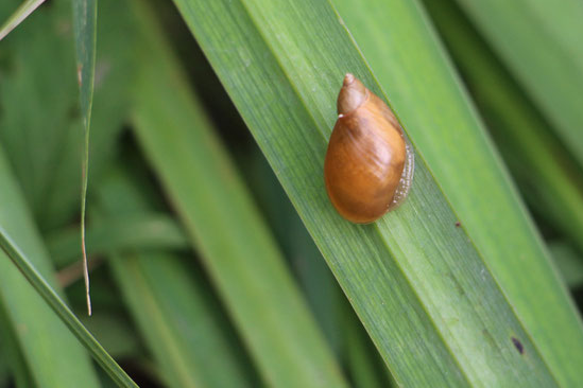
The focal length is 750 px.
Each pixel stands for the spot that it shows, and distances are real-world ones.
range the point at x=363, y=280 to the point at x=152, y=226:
0.04 m
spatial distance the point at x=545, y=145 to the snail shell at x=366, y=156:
0.03 m
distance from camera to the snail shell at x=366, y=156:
0.07 m
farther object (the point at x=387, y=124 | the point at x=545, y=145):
the point at x=545, y=145
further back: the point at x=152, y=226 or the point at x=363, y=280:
the point at x=152, y=226
